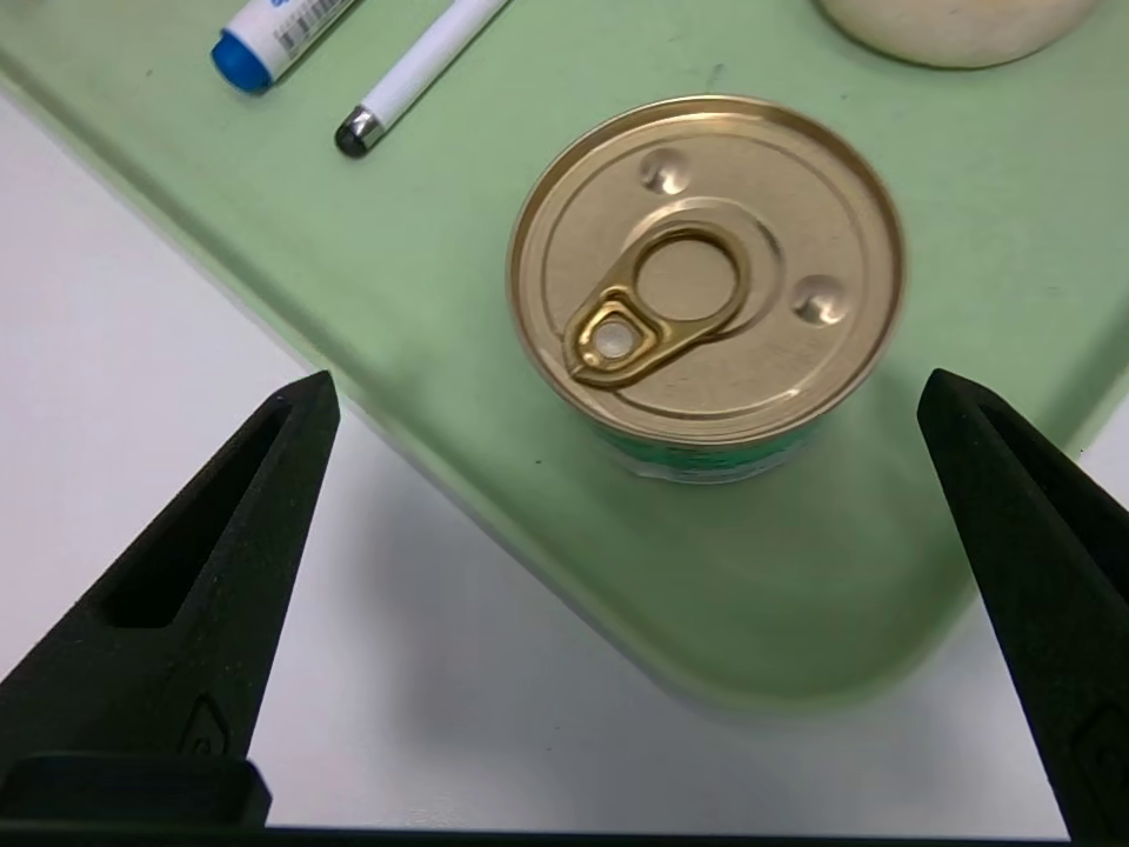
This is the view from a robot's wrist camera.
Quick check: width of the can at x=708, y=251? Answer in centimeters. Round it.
6 centimeters

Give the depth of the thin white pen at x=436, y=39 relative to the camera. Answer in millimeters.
193 millimeters

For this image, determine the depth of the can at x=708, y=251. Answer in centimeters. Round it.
12 centimeters

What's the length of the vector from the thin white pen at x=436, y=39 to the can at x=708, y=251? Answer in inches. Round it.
5 inches

